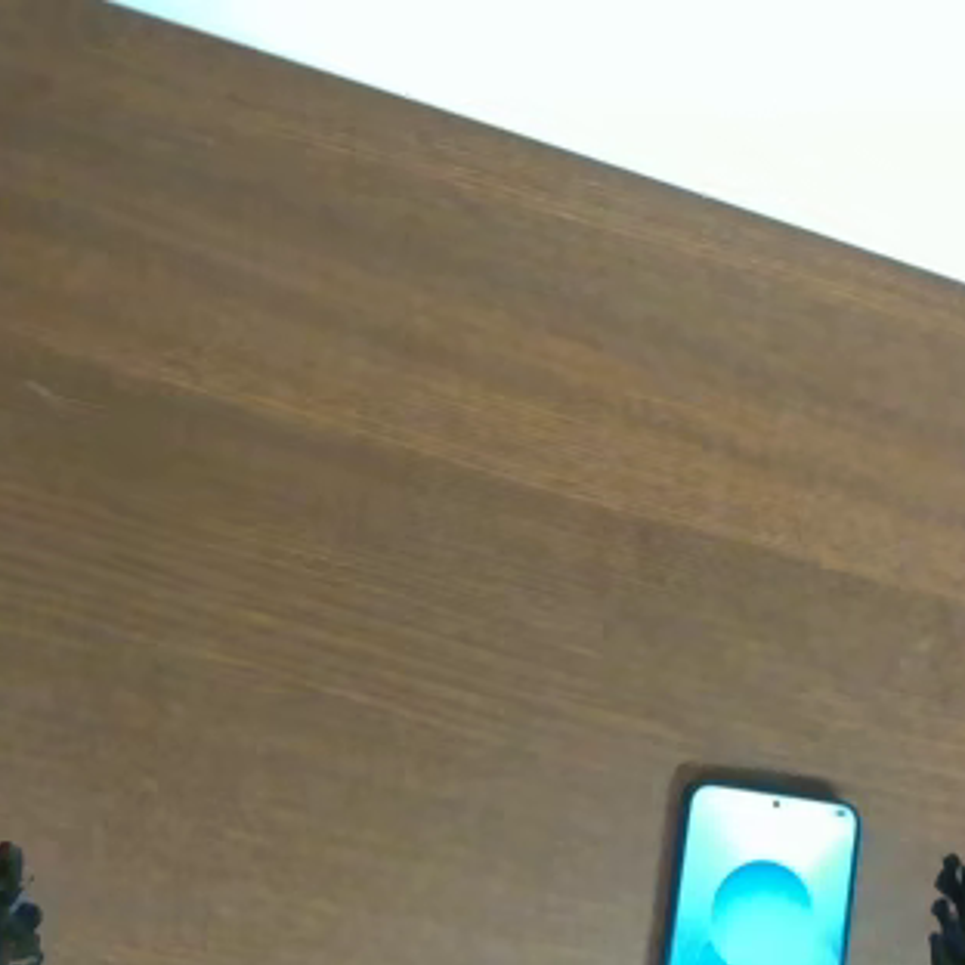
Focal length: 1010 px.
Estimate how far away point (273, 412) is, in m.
0.403
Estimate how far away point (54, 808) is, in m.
0.369
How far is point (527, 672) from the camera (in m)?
0.410
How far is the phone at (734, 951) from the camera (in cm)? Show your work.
Actual size ≈ 7.7 cm
Endpoints: (662, 943), (843, 963)
Size in the image = √((843 - 662)² + (963 - 943)²) = 182 px
Depth = focal length · actual size / size in the image = 1010 · 7.7 / 182 = 42.7 cm
